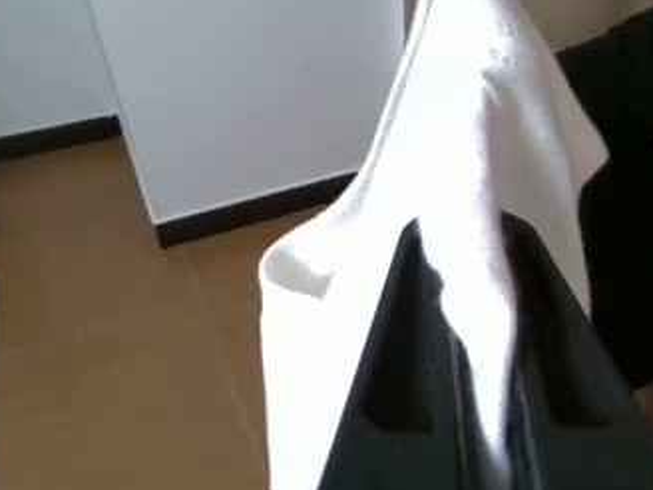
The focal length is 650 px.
the depth at the spot at pixel 12,471?
(1) 145 cm
(2) 80 cm
(1)
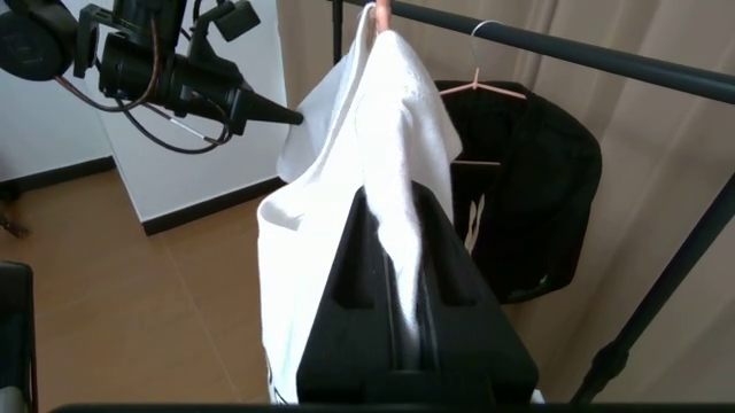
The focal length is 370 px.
the depth at the spot at pixel 183,273?
(1) 47 cm
(2) 107 cm
(3) 162 cm
(4) 71 cm
(3)
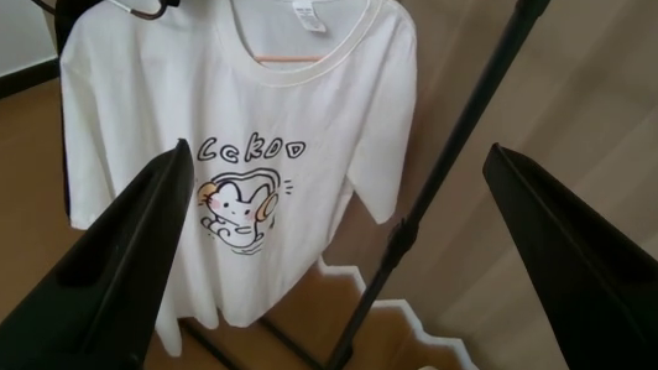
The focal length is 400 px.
the depth at the spot at pixel 56,233?
(1) 67 cm
(2) 20 cm
(3) 37 cm
(4) 122 cm
(4)
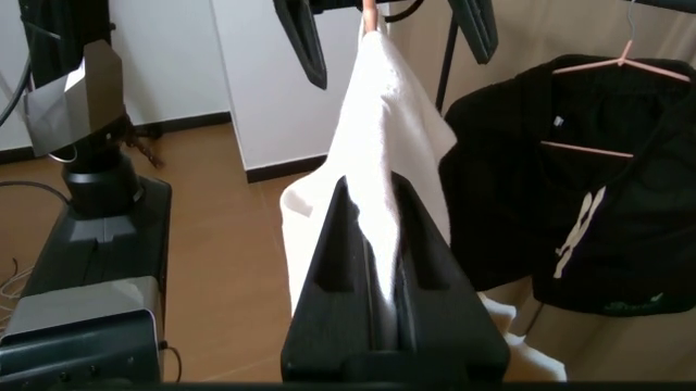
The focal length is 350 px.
the depth at the spot at pixel 328,109?
(1) 361 cm
(2) 200 cm
(3) 653 cm
(2)
